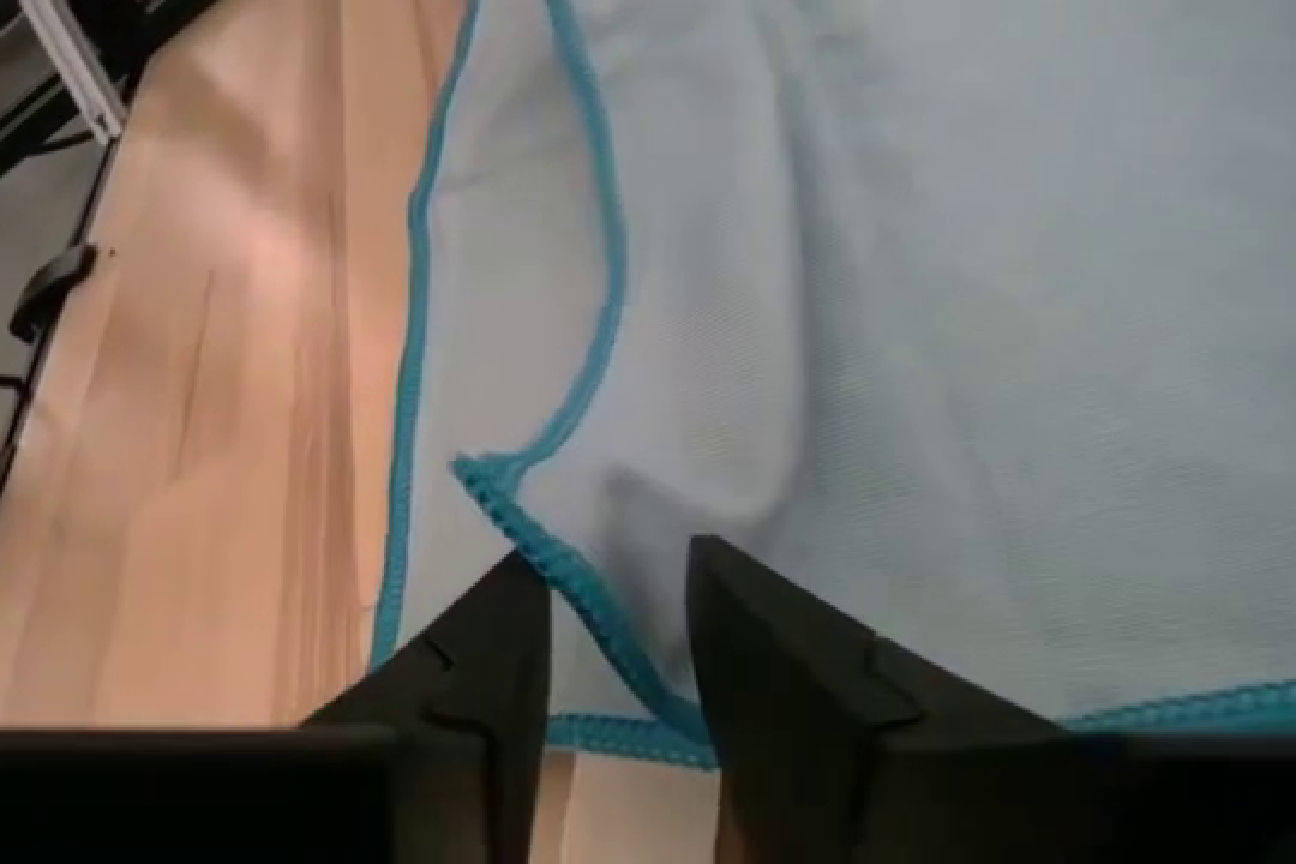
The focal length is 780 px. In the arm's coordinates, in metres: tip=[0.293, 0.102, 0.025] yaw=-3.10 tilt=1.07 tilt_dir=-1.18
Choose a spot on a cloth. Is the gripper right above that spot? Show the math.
Cloth: pixel (860, 296)
Where the gripper would land: (717, 651)
Offset right in the picture ≈ 0.039 m
Offset up in the picture ≈ 0.067 m
Picture right, in the arm's axes = (cos(yaw), sin(yaw)) = (cos(-3.10), sin(-3.10)) = (-0.999, -0.042)
Picture up, in the arm's axes = (-sin(yaw), cos(yaw)) = (0.042, -0.999)
Move = offset right * picture right + offset up * picture up = 0.039 * (-0.999, -0.042) + 0.067 * (0.042, -0.999) = (-0.036, -0.069) m
Target = tip + move = (0.293, 0.102) + (-0.036, -0.069) = (0.257, 0.033) m
Length of the move = sqrt((-0.036)^2 + (-0.069)^2) = 0.078 m
Lined up (within 0.02 m)? 0.078 >= 0.02, so no
